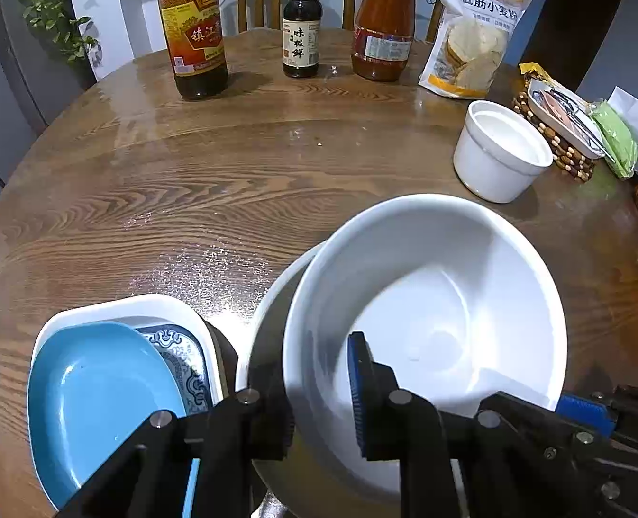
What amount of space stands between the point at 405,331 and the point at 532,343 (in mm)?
62

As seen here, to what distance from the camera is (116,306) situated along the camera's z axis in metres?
0.138

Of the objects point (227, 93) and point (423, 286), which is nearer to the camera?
point (423, 286)

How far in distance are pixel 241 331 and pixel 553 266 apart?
0.260 m

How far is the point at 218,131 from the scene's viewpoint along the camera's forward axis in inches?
9.92

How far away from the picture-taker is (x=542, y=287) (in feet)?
0.317

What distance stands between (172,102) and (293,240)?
0.839 ft

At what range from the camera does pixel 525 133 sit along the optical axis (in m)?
0.203

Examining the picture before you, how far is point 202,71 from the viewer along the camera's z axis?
0.821ft

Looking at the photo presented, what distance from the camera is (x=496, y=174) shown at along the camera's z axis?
0.633ft

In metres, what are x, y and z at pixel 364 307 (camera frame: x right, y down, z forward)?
(0.020, 0.022, 0.127)

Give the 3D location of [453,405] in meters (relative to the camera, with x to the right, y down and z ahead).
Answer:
(0.066, 0.072, 0.119)

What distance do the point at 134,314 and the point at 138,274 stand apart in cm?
4.6

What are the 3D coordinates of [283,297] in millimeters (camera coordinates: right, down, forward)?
(-14, 15, 115)

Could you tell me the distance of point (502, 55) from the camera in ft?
0.826

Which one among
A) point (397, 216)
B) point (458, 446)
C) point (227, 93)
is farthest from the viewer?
point (227, 93)

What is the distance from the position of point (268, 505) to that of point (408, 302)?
13.6cm

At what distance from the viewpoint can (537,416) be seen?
6.0cm

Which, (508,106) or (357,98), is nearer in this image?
(357,98)

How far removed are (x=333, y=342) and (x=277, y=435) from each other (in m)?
0.052

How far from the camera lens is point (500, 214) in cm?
22.0

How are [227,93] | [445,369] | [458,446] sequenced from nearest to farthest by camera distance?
[458,446] < [445,369] < [227,93]

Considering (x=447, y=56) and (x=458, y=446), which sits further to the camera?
(x=447, y=56)
